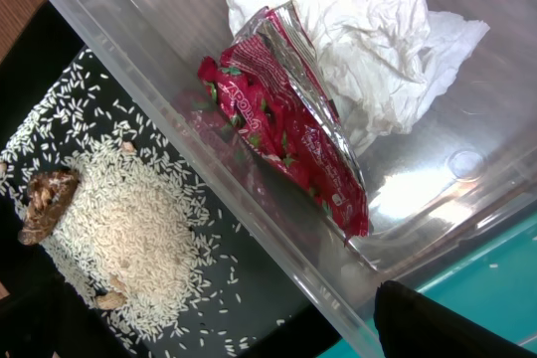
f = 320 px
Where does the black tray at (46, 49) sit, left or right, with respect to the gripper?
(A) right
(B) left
B
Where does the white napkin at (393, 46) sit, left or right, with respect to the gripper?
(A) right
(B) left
A
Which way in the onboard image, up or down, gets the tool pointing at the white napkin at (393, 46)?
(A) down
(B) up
B
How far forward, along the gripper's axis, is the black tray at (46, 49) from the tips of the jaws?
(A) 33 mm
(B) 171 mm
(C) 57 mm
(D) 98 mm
B
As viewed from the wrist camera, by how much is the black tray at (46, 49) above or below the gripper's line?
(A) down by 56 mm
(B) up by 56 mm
B
